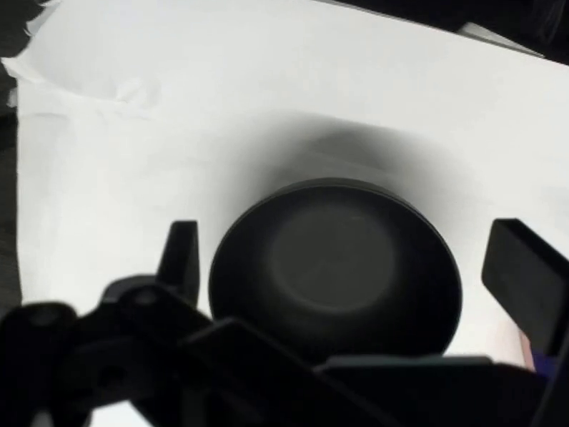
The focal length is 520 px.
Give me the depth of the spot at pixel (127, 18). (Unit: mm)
The camera is 349 mm from the spot at pixel (127, 18).

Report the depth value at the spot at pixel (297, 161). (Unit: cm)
I'd say 42.6 cm.

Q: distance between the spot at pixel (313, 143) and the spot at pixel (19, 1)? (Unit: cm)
roughly 107.9 cm

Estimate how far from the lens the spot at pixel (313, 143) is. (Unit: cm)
The depth is 42.0 cm.

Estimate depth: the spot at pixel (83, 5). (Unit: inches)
Roughly 13.1 in.

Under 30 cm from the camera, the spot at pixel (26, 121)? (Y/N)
N

